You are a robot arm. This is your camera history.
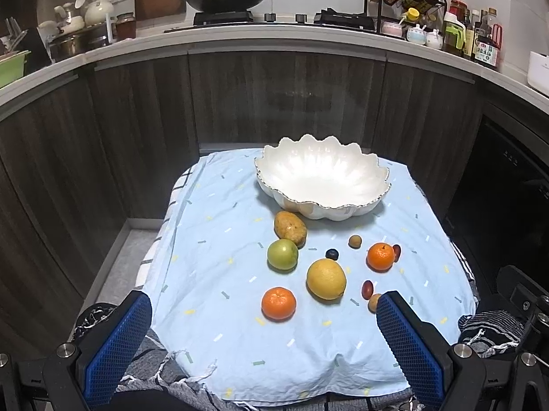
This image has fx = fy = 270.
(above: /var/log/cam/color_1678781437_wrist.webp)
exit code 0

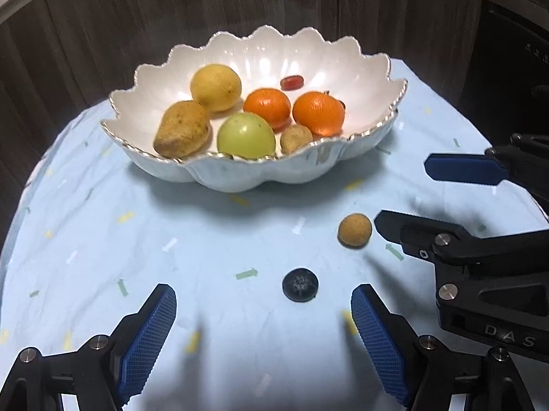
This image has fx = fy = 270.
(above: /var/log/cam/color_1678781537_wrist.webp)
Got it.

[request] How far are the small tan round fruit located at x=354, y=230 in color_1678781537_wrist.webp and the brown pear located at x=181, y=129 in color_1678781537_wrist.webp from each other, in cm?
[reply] 16.0
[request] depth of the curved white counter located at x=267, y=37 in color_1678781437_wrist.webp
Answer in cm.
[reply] 62.4
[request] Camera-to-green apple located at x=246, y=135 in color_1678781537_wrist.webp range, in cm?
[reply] 19.7
